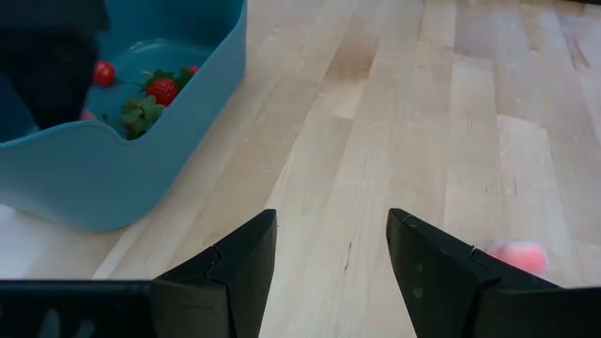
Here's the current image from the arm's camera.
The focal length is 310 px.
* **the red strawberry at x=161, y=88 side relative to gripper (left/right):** Left
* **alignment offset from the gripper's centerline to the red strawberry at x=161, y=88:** Left: 14.5 centimeters / up: 3.2 centimeters
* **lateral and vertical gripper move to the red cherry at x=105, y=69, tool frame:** Left: 22.0 centimeters / up: 4.8 centimeters
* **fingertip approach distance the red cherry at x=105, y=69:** 24.0 centimeters
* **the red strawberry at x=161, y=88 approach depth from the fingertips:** 19.9 centimeters
